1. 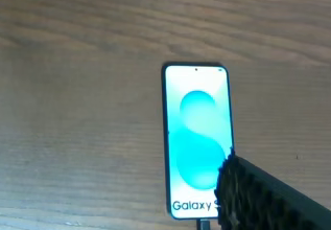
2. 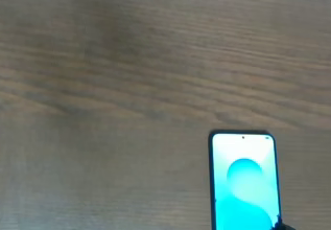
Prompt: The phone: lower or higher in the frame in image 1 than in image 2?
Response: higher

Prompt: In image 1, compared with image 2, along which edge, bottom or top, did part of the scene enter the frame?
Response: bottom

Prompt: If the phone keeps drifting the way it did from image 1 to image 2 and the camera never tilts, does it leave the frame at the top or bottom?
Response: bottom

